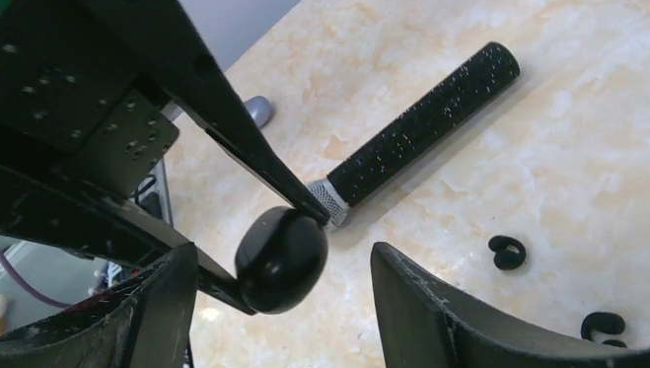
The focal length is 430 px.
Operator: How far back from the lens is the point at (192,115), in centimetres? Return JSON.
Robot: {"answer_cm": 14.1}
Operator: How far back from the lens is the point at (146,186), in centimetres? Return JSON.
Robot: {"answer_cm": 64.1}
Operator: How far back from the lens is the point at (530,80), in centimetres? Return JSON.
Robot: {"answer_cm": 37.7}
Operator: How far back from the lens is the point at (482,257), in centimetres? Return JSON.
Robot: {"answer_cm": 32.3}
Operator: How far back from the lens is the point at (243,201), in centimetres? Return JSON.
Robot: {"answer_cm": 51.1}
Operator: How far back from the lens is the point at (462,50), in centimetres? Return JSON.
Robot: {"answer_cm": 43.8}
